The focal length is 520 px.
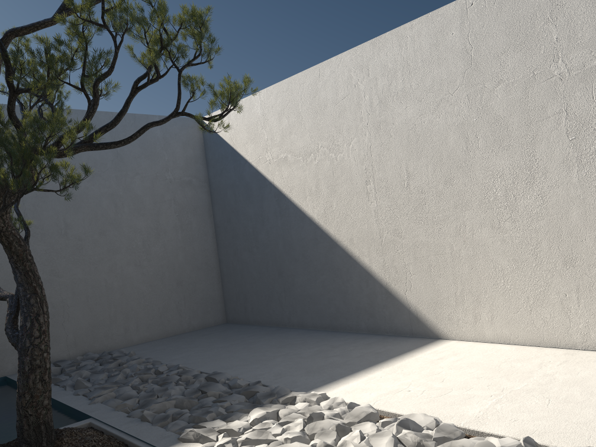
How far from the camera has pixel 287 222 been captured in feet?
19.5

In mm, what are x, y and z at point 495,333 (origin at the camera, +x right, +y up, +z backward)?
(1597, -891, -4188)

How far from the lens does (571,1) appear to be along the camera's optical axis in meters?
3.66

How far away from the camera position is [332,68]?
5286 millimetres

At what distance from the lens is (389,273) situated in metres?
4.93

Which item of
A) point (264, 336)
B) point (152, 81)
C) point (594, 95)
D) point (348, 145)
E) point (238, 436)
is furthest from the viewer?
point (264, 336)

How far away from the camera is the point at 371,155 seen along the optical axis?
197 inches

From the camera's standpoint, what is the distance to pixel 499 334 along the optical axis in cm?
417

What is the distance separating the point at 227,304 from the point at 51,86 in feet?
16.3

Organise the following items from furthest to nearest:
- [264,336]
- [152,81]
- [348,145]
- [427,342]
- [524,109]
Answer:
[264,336]
[348,145]
[427,342]
[524,109]
[152,81]

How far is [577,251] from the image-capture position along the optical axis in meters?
3.70

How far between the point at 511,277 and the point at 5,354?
191 inches

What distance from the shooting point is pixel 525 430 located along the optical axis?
8.04ft

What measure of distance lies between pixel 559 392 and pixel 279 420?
1.62m

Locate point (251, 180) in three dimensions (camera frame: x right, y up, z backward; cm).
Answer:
(-56, 52, -637)

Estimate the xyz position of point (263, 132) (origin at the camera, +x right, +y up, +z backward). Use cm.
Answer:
(-40, 105, -614)

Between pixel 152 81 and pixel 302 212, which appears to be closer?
pixel 152 81

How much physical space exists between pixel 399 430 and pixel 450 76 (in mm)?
2956

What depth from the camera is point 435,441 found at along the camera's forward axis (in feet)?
7.94

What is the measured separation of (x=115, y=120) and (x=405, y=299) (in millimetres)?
3220

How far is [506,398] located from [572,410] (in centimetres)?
36

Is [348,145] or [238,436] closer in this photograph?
[238,436]
